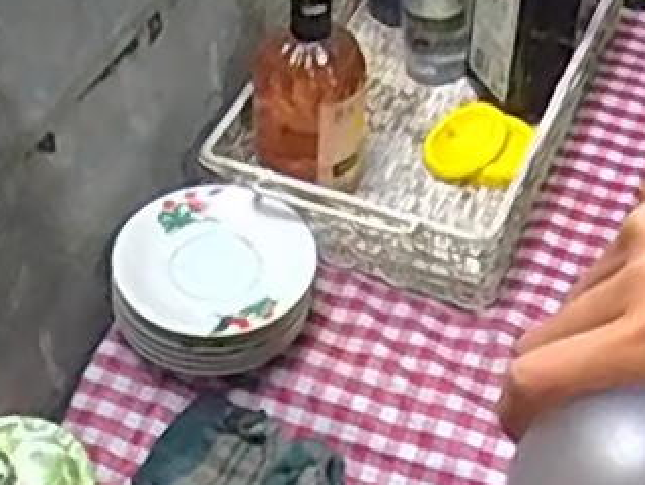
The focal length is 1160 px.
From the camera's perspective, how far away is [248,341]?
0.840 m

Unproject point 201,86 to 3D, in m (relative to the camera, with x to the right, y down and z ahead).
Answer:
(-0.100, -0.130, 0.973)

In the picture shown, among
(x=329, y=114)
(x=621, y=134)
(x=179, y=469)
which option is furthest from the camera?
(x=621, y=134)

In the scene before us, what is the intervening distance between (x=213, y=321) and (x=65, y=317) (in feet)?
0.414

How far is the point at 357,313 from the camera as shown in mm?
933

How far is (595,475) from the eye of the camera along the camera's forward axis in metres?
0.316

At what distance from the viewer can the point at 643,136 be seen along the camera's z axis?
1.075m

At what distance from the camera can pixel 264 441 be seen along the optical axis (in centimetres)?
86.0

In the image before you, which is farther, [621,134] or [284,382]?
[621,134]

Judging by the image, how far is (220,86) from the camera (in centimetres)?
99.9

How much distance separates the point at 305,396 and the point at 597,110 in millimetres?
418

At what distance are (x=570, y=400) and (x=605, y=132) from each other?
2.592 ft

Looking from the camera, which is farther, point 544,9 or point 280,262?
point 544,9

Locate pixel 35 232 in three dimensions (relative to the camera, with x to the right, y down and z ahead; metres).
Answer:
(-0.196, -0.007, 0.800)

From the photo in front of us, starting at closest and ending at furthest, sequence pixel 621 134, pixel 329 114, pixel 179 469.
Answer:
pixel 179 469, pixel 329 114, pixel 621 134

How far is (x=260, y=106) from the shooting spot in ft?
3.256

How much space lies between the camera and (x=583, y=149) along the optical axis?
106.1 centimetres

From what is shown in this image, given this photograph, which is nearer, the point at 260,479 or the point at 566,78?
the point at 260,479

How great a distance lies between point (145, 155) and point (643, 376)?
648 mm

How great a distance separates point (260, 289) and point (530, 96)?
0.346 m

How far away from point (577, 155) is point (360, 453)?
1.202 ft

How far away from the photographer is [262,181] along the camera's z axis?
92.4 centimetres

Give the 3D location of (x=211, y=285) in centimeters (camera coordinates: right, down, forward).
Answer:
(-8.2, 3.2, 86.7)
